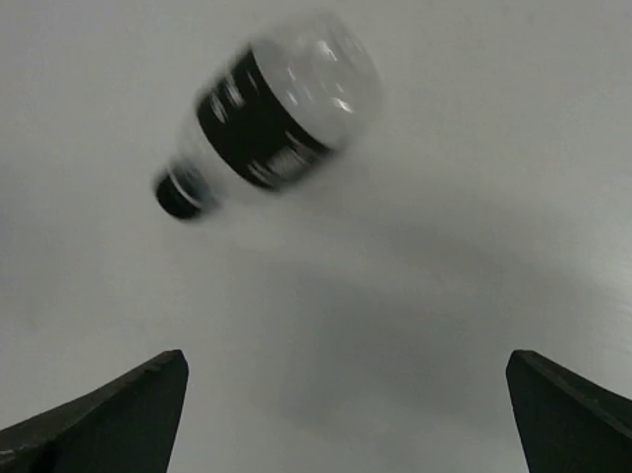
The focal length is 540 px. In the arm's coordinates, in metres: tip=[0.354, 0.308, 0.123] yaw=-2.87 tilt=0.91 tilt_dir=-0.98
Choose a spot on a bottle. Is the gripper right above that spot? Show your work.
Bottle: pixel (295, 99)
Going straight down, the gripper lands at: (444, 325)
Error right in the image ≈ -0.058 m
Error up in the image ≈ 0.105 m
Image right, in the arm's axes = (cos(yaw), sin(yaw)) = (cos(-2.87), sin(-2.87)) = (-0.963, -0.268)
Image up, in the arm's axes = (-sin(yaw), cos(yaw)) = (0.268, -0.963)
Move = error right × image right + error up × image up = -0.058 × (-0.963, -0.268) + 0.105 × (0.268, -0.963) = (0.084, -0.086) m
Target = tip + move = (0.354, 0.308) + (0.084, -0.086) = (0.438, 0.222) m
Distance to move = √(0.084² + (-0.086)²) = 0.120 m
Lined up (within 0.02 m)? 0.120 ≥ 0.02, so no
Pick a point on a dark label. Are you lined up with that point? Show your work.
Dark label: pixel (246, 124)
Going straight down, the gripper lands at: (444, 325)
Error right in the image ≈ -0.082 m
Error up in the image ≈ 0.097 m
Image right, in the arm's axes = (cos(yaw), sin(yaw)) = (cos(-2.87), sin(-2.87)) = (-0.963, -0.268)
Image up, in the arm's axes = (-sin(yaw), cos(yaw)) = (0.268, -0.963)
Move = error right × image right + error up × image up = -0.082 × (-0.963, -0.268) + 0.097 × (0.268, -0.963) = (0.105, -0.071) m
Target = tip + move = (0.354, 0.308) + (0.105, -0.071) = (0.459, 0.237) m
Distance to move = √(0.105² + (-0.071)²) = 0.127 m
Lined up (within 0.02 m)? 0.127 ≥ 0.02, so no
